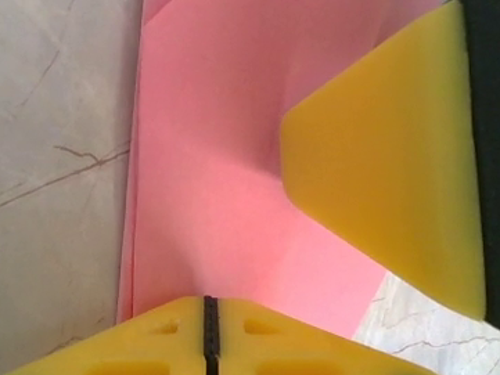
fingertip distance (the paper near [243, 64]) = 4.7 cm.
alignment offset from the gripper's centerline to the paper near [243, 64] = Right by 0.6 cm, up by 3.8 cm.
